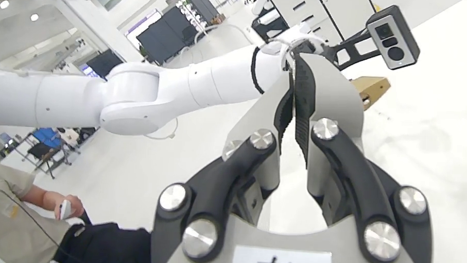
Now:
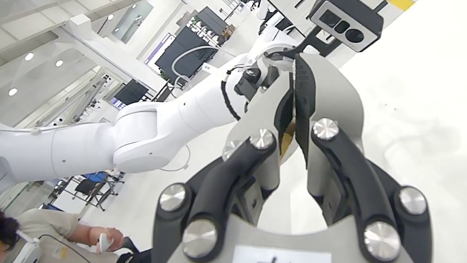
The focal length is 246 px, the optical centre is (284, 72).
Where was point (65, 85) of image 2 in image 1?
[36, 42]
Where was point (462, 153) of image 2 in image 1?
[449, 159]
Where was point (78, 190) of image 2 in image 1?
[30, 152]
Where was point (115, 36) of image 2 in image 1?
[98, 1]
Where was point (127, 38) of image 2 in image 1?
[111, 6]
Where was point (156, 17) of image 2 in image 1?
out of view
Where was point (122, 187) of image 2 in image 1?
[77, 158]
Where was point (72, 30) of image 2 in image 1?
out of view
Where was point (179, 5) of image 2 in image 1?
out of view
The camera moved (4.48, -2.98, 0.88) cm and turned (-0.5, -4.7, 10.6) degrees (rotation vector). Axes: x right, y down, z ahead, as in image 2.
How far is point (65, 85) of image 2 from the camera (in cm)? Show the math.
Match in image 1: (36, 42)
Lens distortion: too large to triangulate
Depth by eye: about 544.5 cm
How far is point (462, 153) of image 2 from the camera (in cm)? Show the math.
Match in image 1: (449, 159)
Lens distortion: too large to triangulate
Depth by eye: about 28.1 cm
